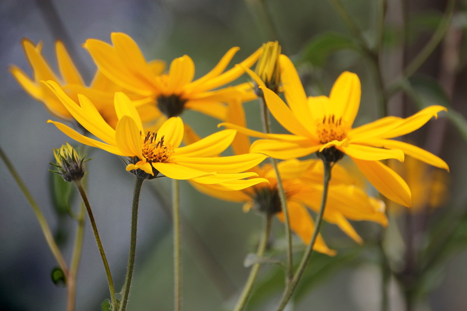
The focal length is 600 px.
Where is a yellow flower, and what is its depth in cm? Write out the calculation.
Location: (339, 131)
Opposite edges: (249, 74), (447, 168)
Apparent span = √((447 − 249)² + (168 − 74)²) = 219 px
Real span ≈ 7.7 cm
Depth = focal length × real span / apparent span = 600 × 7.7 / 219 = 21.1 cm
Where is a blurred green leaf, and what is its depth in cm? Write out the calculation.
Location: (327, 47)
Opposite edges: (302, 57), (352, 39)
Apparent span = √((352 − 302)² + (57 − 39)²) = 53 px
Real span ≈ 2.7 cm
Depth = focal length × real span / apparent span = 600 × 2.7 / 53 = 30.6 cm
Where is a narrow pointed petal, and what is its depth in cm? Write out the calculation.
Location: (221, 162)
Opposite edges: (171, 158), (266, 156)
Apparent span = √((266 − 171)² + (158 − 156)²) = 95 px
Real span ≈ 3.1 cm
Depth = focal length × real span / apparent span = 600 × 3.1 / 95 = 19.6 cm
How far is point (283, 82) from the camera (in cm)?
22.3
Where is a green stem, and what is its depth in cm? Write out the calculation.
Location: (281, 194)
Opposite edges: (261, 95), (292, 277)
Apparent span = √((292 − 261)² + (277 − 95)²) = 185 px
Real span ≈ 6.2 cm
Depth = focal length × real span / apparent span = 600 × 6.2 / 185 = 20.1 cm
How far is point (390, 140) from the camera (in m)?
0.211
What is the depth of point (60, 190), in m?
0.235
